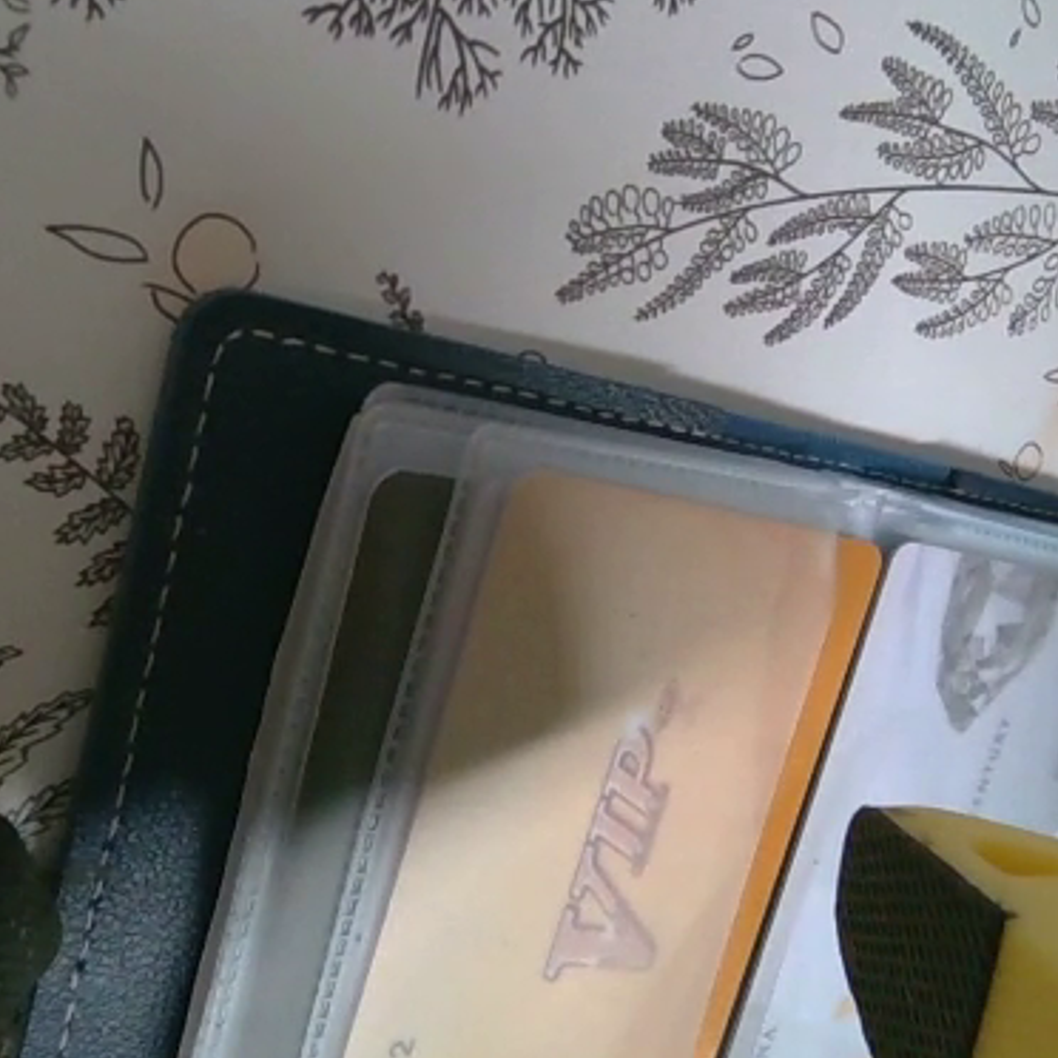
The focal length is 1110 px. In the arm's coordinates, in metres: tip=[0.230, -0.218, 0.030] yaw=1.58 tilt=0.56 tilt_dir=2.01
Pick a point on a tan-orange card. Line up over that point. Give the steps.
Tan-orange card: at (627, 797)
Where the gripper would land: (365, 800)
Error right in the picture ≈ 0.031 m
Error up in the picture ≈ -0.007 m
Picture right, in the arm's axes = (cos(yaw), sin(yaw)) = (cos(1.58), sin(1.58)) = (-0.009, 1.000)
Picture up, in the arm's axes = (-sin(yaw), cos(yaw)) = (-1.000, -0.009)
Move = error right × picture right + error up × picture up = 0.031 × (-0.009, 1.000) + (-0.007) × (-1.000, -0.009) = (0.007, 0.031) m
New position = tip + move = (0.230, -0.218) + (0.007, 0.031) = (0.237, -0.187) m
Length of the move = √(0.007² + 0.031²) = 0.032 m
Lined up before the move (within 0.02 m)? 0.032 ≥ 0.02, so no
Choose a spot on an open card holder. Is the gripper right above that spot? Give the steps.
Open card holder: at (186, 627)
Where the gripper would land: (365, 800)
Error right in the picture ≈ -0.015 m
Error up in the picture ≈ 0.019 m
Picture right, in the arm's axes = (cos(yaw), sin(yaw)) = (cos(1.58), sin(1.58)) = (-0.009, 1.000)
Picture up, in the arm's axes = (-sin(yaw), cos(yaw)) = (-1.000, -0.009)
Move = error right × picture right + error up × picture up = -0.015 × (-0.009, 1.000) + 0.019 × (-1.000, -0.009) = (-0.019, -0.015) m
New position = tip + move = (0.230, -0.218) + (-0.019, -0.015) = (0.211, -0.233) m
Length of the move = √((-0.019)² + (-0.015)²) = 0.024 m
Lined up (within 0.02 m)? 0.024 ≥ 0.02, so no
